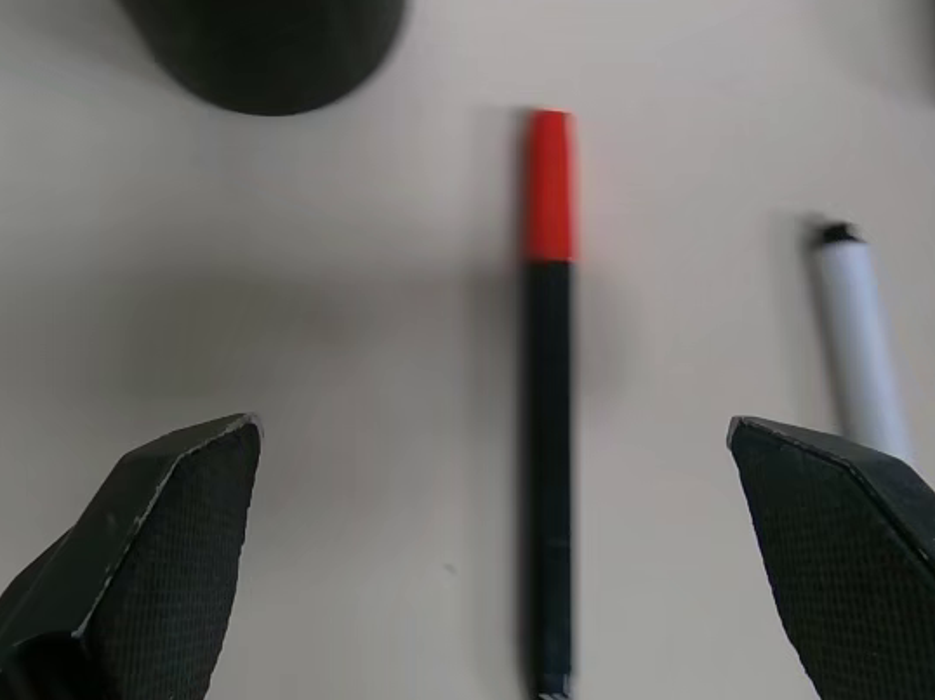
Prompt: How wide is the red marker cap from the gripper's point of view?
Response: 1.0 cm

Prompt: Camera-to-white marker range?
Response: 16.0 cm

